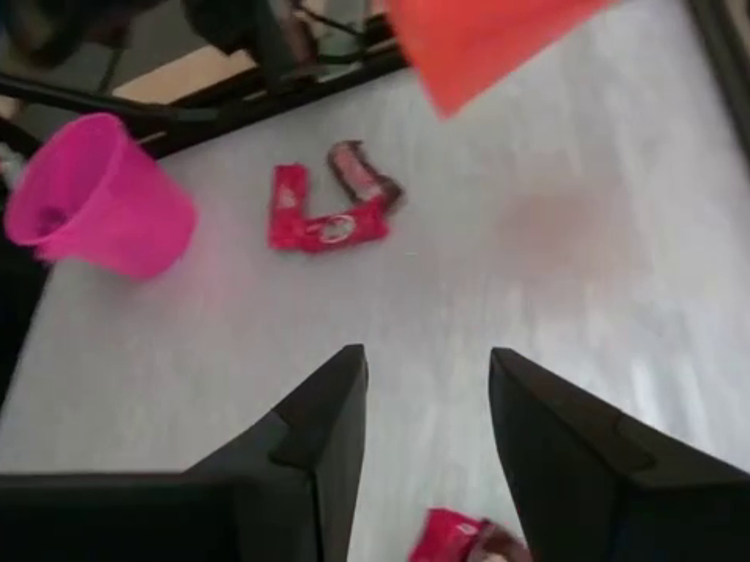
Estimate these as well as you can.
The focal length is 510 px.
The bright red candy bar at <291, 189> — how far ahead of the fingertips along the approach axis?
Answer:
~0.38 m
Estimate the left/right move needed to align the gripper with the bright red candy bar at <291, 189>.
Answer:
0.10 m left
